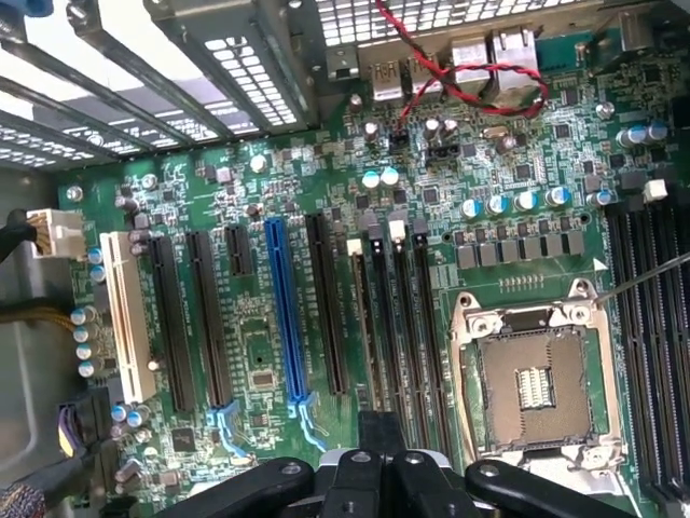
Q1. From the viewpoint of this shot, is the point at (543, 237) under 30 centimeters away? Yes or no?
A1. Yes

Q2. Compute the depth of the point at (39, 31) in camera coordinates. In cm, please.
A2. 11.1 centimeters

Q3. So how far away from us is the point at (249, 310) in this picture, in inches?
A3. 8.7 inches

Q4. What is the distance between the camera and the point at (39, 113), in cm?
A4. 15.4 centimeters

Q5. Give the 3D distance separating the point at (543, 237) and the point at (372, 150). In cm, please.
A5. 9.3 centimeters

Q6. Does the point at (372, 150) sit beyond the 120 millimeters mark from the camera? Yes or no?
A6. Yes

